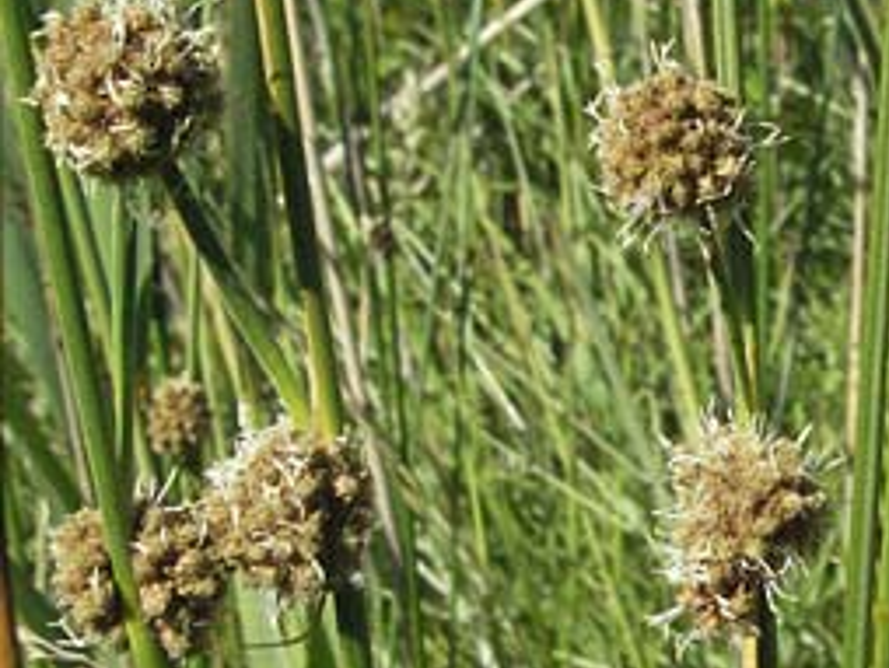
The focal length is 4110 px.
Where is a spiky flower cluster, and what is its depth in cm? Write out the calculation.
Position in the image: (225, 536)
Edges: (61, 606), (369, 484)
Apparent size = sqrt((369 - 61)**2 + (606 - 484)**2) = 331 px
Actual size ~ 1.7 cm
Distance from the camera = focal length * actual size / apparent size = 4110 * 1.7 / 331 = 21.1 cm
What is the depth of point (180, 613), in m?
0.21
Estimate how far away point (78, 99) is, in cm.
20.0
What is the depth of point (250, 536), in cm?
20.4
